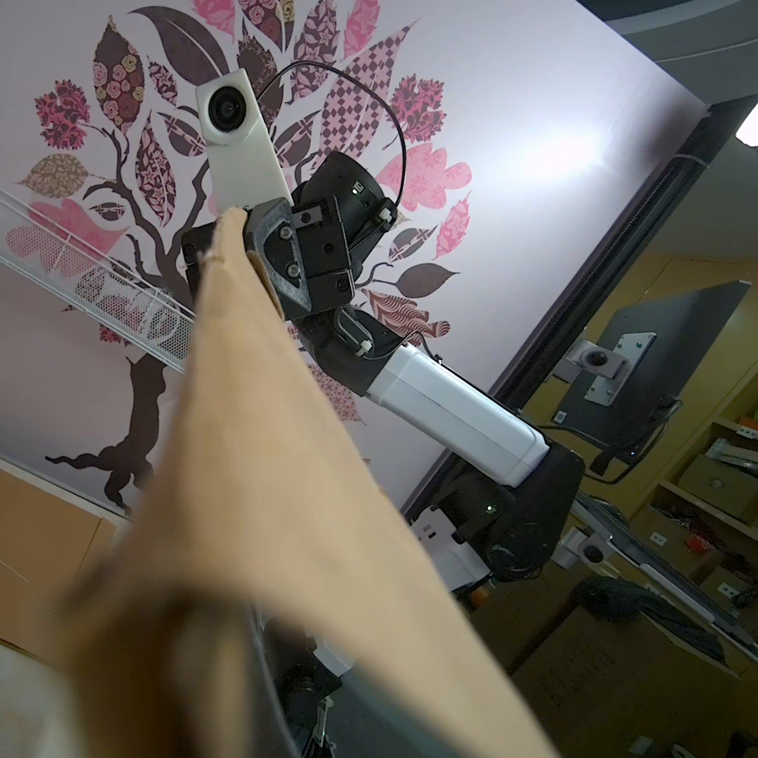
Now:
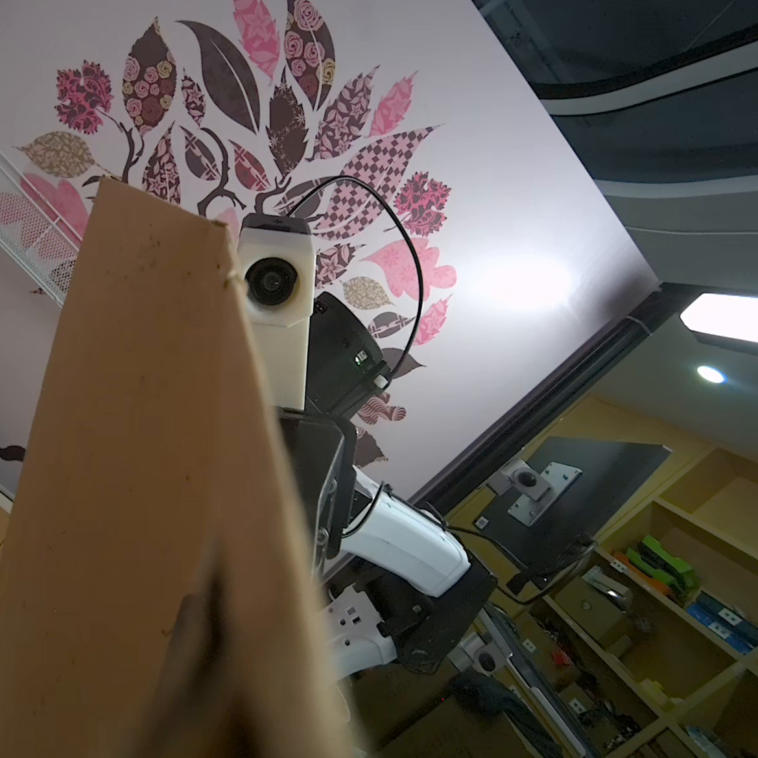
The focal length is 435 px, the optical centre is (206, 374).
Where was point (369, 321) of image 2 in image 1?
[390, 242]
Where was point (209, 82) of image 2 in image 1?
[173, 60]
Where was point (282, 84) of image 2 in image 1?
[245, 37]
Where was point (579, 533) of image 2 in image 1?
[661, 396]
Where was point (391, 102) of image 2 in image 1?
[359, 15]
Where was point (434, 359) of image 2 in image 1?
[466, 263]
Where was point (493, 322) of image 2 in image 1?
[523, 207]
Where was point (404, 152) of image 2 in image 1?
[385, 62]
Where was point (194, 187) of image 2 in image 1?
[185, 167]
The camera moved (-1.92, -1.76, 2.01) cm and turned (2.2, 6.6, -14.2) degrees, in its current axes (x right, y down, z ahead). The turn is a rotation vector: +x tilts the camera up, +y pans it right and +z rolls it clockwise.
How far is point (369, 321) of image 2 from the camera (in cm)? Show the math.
In image 1: (390, 242)
Lens distortion: small, but non-square pixels can throw off triangulation
Estimated depth ≈ 68.0 cm
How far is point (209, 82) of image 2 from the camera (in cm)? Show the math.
In image 1: (173, 60)
Lens distortion: small, but non-square pixels can throw off triangulation
Estimated depth ≈ 59.0 cm
